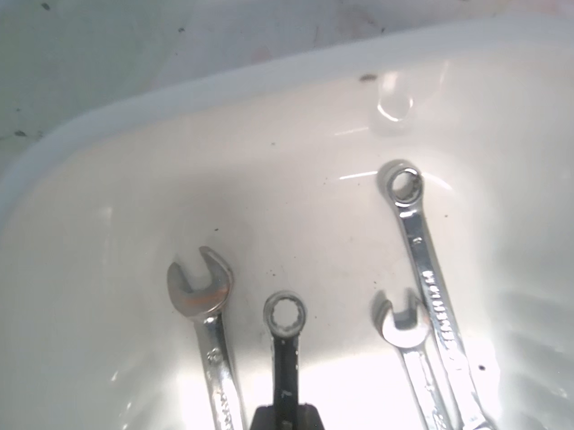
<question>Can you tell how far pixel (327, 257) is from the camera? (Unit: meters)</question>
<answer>approx. 0.121 m</answer>
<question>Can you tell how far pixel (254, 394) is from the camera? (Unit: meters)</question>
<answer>approx. 0.125 m</answer>
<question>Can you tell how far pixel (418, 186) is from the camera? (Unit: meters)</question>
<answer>approx. 0.117 m</answer>
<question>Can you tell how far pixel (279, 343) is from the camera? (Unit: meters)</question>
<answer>approx. 0.090 m</answer>
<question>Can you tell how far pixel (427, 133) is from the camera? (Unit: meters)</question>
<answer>approx. 0.116 m</answer>
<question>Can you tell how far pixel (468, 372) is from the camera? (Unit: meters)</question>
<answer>approx. 0.121 m</answer>
